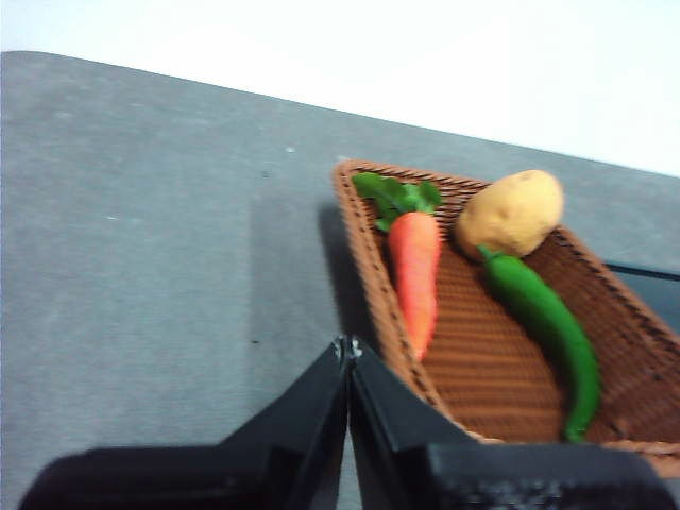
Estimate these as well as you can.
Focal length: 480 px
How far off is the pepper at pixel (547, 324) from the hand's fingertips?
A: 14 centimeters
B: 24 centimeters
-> B
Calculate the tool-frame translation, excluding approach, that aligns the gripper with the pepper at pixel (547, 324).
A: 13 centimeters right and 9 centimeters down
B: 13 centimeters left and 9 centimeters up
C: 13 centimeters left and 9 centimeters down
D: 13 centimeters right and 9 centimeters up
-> A
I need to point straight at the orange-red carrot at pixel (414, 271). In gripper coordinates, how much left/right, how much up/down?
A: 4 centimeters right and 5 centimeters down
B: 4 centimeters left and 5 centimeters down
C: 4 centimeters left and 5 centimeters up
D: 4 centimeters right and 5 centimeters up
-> A
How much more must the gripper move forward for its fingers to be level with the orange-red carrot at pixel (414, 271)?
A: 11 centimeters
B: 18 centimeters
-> B
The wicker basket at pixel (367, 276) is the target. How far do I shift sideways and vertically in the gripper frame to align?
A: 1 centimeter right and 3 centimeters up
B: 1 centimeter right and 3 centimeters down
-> B
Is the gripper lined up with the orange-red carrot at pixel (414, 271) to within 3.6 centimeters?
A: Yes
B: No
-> B
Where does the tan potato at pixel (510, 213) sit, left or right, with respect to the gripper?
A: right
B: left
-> A
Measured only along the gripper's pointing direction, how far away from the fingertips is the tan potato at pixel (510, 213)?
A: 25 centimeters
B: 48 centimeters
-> A
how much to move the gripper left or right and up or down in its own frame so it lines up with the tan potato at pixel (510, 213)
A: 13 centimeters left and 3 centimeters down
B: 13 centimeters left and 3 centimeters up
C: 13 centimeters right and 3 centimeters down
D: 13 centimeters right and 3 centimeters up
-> C
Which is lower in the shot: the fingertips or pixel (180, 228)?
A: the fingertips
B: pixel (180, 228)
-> A
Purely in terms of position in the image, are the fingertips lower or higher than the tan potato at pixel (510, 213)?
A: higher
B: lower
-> B
